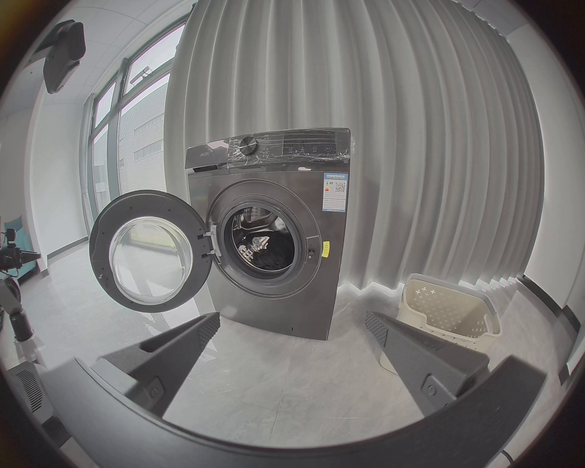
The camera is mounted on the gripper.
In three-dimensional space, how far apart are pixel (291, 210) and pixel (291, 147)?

about 0.185 m

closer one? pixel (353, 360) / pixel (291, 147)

pixel (291, 147)

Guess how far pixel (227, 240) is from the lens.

about 0.592 m

